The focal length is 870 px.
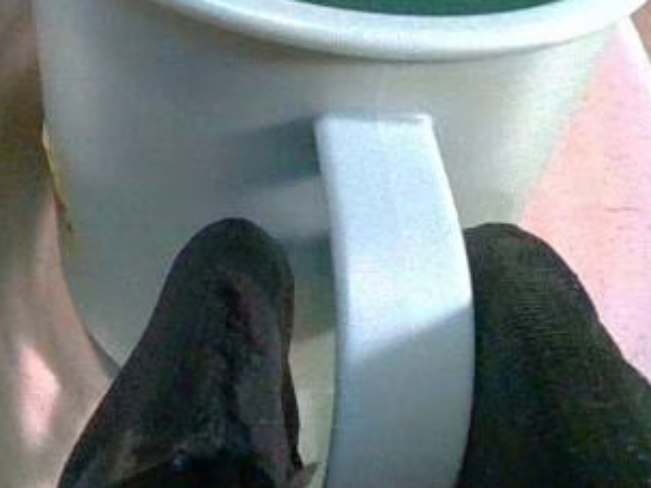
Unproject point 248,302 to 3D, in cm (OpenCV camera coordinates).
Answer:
(-0.7, 0.5, 7.6)

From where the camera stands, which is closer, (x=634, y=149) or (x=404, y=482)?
(x=404, y=482)

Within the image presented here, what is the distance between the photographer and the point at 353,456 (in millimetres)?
75

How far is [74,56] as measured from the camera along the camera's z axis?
10.0 cm

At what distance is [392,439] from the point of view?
75 millimetres

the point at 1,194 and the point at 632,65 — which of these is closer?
the point at 1,194

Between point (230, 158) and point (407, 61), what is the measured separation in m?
0.02

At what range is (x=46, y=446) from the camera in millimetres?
132

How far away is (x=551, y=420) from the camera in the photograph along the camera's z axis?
0.07 metres

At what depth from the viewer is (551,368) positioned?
2.70 inches

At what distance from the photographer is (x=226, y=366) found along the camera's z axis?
68 mm

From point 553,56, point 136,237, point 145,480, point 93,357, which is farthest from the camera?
point 93,357

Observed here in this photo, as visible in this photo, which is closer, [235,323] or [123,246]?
[235,323]

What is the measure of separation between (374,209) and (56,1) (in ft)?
0.15

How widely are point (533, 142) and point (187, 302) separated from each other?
0.171 ft

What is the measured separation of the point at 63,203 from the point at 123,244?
0.02m

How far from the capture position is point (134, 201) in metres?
0.11

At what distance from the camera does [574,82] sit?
0.10 metres

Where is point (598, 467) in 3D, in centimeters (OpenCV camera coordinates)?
(1.9, 1.6, 6.2)

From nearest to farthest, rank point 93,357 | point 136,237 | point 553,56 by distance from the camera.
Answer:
point 553,56 < point 136,237 < point 93,357

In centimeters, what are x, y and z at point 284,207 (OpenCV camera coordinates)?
(-0.5, -0.4, 9.5)

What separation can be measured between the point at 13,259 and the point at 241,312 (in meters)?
0.07
